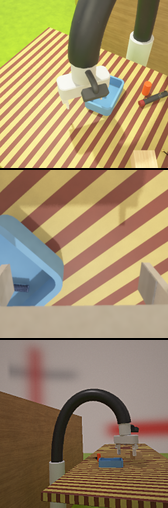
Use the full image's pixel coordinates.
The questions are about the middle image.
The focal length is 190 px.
Prompt: From the camera's point of view, how much farther is the surface at column 133, row 269 than the surface at column 147, row 200?
Options: 4.5cm | 7.4cm | 2.7cm | 1.7cm
Response: 2.7cm

Prompt: Tell me if the surface at column 134, row 179 is nearer to the camera than 25cm.
Options: Yes | No
Response: Yes

Prompt: Checking: how far is the surface at column 129, row 269 from the tray at pixel column 19, row 263?
Options: 17.2cm | 11.3cm
Response: 11.3cm

Prompt: Could you tell me how far apart the surface at column 25, row 195 and the surface at column 89, row 205 really are?
Options: 12.6cm | 5.8cm
Response: 5.8cm

Prompt: distance from camera to the tray at pixel column 19, row 263?
Options: 18.5cm | 32.1cm
Response: 18.5cm

Prompt: What's the distance to the surface at column 89, row 205 from the camera position?
Options: 33.8cm | 133.1cm | 17.0cm | 67.0cm
Response: 17.0cm

Prompt: Could you check if the surface at column 85, row 243 is closer to the camera than 34cm?
Options: No | Yes
Response: Yes

Prompt: For my depth test, please say which of the surface at column 25, row 195 and the surface at column 129, row 269 is the farther object.
Options: the surface at column 129, row 269 | the surface at column 25, row 195
Response: the surface at column 129, row 269

